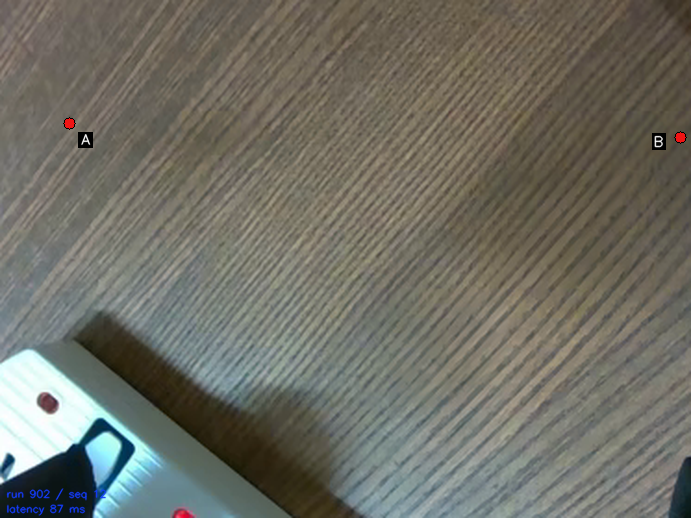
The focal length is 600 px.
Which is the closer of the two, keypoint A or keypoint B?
keypoint B
